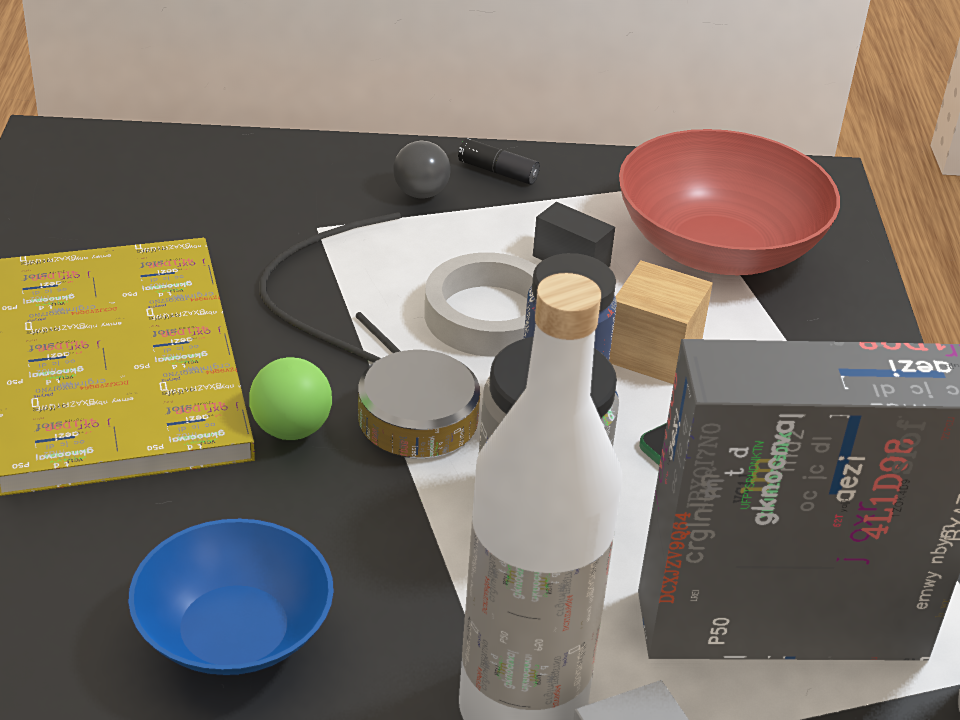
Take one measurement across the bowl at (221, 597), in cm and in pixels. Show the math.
True size ≈ 12.0 cm
Edges: (129, 597), (332, 597)
Size in the image = 332 − 129 = 203 px
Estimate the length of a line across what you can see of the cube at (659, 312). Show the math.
True size ≈ 8.1 cm
Edges: (641, 373), (673, 270)
Size in the image = √((673 − 641)² + (373 − 270)²) = 108 px
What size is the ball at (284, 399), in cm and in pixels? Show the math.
True size ≈ 5.5 cm
Edges: (249, 399), (331, 399)
Size in the image = 331 − 249 = 82 px
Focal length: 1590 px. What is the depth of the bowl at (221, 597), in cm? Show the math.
Distance from the camera = focal length × true size ÷ size in the image = 1590 × 12.0 ÷ 203 = 94.0 cm
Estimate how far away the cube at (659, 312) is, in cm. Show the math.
Distance from the camera = focal length × true size ÷ size in the image = 1590 × 8.1 ÷ 108 = 119.2 cm
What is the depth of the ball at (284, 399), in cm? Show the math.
Distance from the camera = focal length × true size ÷ size in the image = 1590 × 5.5 ÷ 82 = 106.6 cm
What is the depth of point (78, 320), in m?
1.166
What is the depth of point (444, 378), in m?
1.110
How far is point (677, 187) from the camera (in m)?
1.352
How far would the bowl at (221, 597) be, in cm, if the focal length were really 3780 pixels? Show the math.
Distance from the camera = focal length × true size ÷ size in the image = 3780 × 12.0 ÷ 203 = 223.4 cm
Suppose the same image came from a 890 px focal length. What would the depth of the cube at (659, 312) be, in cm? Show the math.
Distance from the camera = focal length × true size ÷ size in the image = 890 × 8.1 ÷ 108 = 66.8 cm
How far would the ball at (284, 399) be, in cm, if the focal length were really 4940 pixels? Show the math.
Distance from the camera = focal length × true size ÷ size in the image = 4940 × 5.5 ÷ 82 = 331.3 cm
